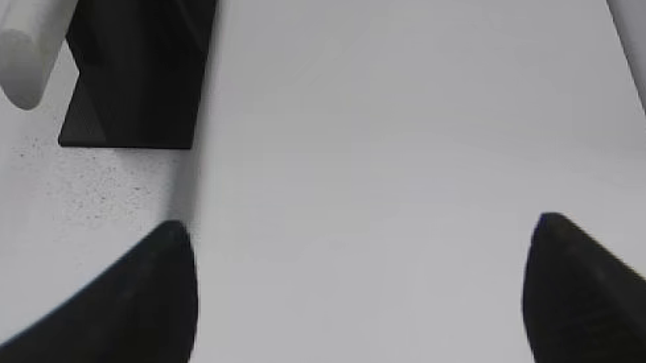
fingertip-to-handle seen at <40, 12> distance ... 20.4 cm
